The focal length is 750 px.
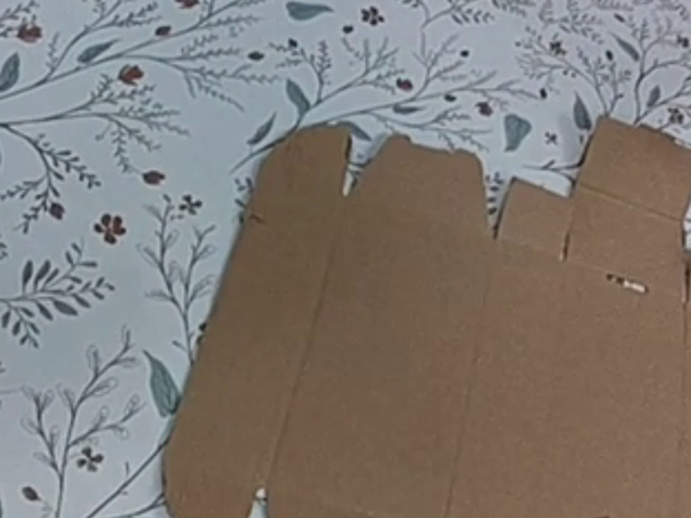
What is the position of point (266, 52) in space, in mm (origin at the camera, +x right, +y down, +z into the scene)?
(-49, -131, 464)

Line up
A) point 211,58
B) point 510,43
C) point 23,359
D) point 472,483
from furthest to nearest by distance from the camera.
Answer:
point 510,43
point 211,58
point 472,483
point 23,359

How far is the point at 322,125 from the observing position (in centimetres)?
44.7

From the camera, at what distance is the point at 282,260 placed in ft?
1.325

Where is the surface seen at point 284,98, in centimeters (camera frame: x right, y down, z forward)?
(-3.6, -9.8, 45.1)

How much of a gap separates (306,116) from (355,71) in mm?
51

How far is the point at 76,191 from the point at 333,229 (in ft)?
0.471

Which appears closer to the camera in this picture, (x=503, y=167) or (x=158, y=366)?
(x=158, y=366)

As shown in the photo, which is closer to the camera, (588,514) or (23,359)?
(23,359)

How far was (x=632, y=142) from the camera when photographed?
1.544ft

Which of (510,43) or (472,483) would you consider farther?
(510,43)

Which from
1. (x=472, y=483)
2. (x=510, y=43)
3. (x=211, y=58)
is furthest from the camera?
(x=510, y=43)

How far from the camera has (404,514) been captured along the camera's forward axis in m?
0.359

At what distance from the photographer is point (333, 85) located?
46.5 cm

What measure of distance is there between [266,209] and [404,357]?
0.110 meters

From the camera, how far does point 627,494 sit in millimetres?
391

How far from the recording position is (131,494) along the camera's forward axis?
0.333 meters

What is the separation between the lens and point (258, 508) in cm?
34.6

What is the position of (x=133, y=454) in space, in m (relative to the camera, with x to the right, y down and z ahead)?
(-0.098, 0.095, 0.342)

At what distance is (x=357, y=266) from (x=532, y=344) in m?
0.109

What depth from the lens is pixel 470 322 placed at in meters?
0.415

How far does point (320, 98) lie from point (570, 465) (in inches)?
10.29

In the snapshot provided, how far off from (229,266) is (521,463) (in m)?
0.188
